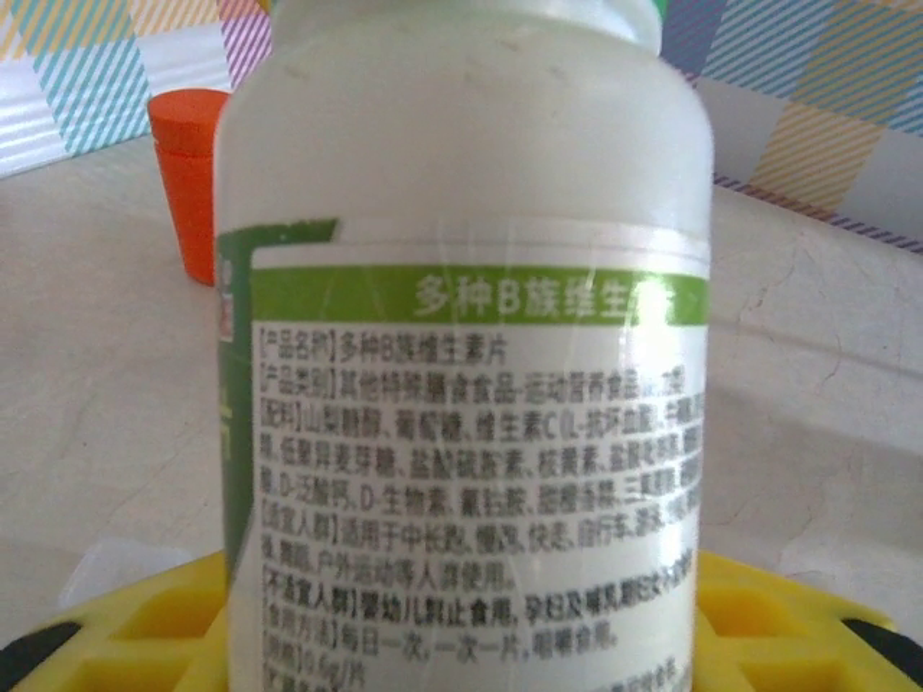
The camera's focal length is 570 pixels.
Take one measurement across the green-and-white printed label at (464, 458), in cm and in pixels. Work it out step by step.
True size ≈ 4.3 cm
Edges: (249, 453), (700, 465)
Size in pixels = √((700 − 249)² + (465 − 453)²) = 451 px
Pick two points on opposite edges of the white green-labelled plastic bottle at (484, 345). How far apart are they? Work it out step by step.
True size ≈ 4.7 cm
Edges: (219, 345), (704, 345)
Size in pixels = 704 − 219 = 485 px
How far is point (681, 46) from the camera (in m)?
0.57
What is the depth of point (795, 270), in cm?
45.9
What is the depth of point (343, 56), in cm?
4.7
